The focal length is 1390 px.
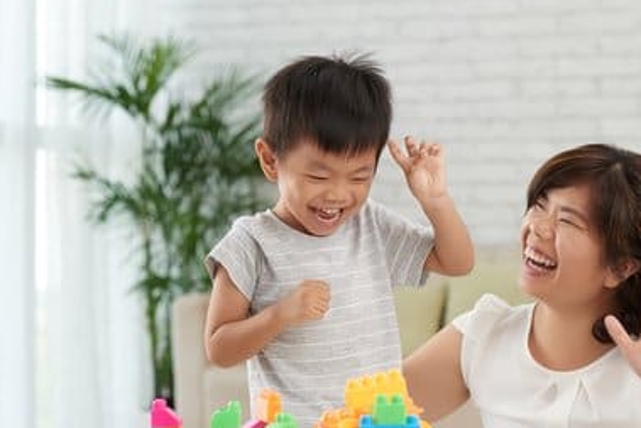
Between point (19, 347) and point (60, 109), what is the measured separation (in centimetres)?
84

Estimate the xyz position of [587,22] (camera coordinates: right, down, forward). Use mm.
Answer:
(950, -679, 4942)

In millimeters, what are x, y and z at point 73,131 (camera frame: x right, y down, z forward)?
(-869, -291, 4908)

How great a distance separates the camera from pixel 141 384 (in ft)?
16.9

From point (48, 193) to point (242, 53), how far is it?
97 cm

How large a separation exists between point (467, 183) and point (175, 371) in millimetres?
1279

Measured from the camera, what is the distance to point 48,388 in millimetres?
4823

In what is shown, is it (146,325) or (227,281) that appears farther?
(146,325)

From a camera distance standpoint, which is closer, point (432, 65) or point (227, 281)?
point (227, 281)

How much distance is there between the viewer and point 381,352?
1928 millimetres

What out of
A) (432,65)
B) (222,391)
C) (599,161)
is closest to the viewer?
(599,161)

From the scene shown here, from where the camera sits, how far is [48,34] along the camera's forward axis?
484 cm

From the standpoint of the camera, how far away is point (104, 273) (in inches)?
197

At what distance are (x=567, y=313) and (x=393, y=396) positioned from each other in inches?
22.6

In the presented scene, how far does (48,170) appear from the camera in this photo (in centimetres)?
481

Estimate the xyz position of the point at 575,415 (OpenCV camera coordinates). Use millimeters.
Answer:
(314, 247, 1700)

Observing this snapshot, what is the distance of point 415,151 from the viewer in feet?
6.17

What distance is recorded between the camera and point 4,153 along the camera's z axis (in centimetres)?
467

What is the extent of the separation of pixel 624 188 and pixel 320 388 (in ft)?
1.58

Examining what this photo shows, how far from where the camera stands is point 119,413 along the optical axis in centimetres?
513

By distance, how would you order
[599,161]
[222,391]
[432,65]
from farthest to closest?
[432,65], [222,391], [599,161]

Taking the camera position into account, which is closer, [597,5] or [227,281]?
[227,281]

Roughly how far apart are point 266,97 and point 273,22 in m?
3.42
